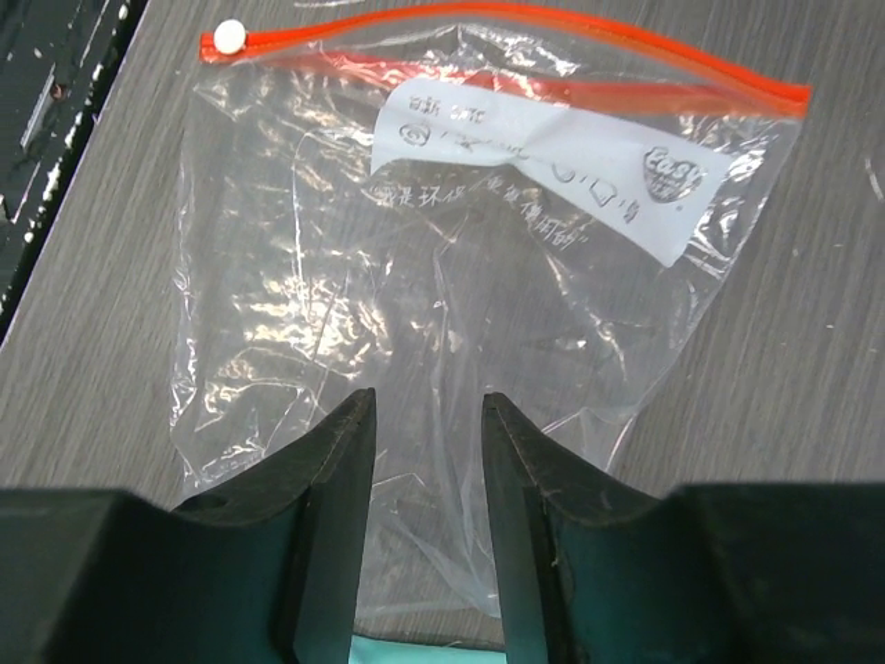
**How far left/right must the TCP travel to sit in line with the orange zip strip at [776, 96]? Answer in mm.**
131 right

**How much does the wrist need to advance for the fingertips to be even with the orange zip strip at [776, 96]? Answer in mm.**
118

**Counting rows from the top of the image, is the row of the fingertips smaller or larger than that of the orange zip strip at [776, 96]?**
larger

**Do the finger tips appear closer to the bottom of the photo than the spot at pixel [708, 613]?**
no

